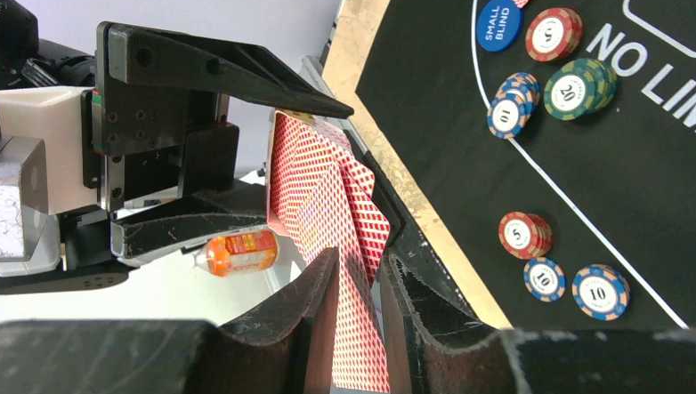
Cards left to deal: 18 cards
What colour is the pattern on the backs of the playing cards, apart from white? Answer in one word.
Red
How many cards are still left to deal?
18 cards
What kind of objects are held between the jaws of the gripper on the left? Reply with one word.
Cards
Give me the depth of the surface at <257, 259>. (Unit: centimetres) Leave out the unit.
88.8
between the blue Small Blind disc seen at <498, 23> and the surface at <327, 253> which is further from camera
blue Small Blind disc seen at <498, 23>
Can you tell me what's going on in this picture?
Robot grippers are handling a bunch of playing cards beside a black poker mat with stacks of colourful chips on it.
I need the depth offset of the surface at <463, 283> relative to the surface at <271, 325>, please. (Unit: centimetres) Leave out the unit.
35.3
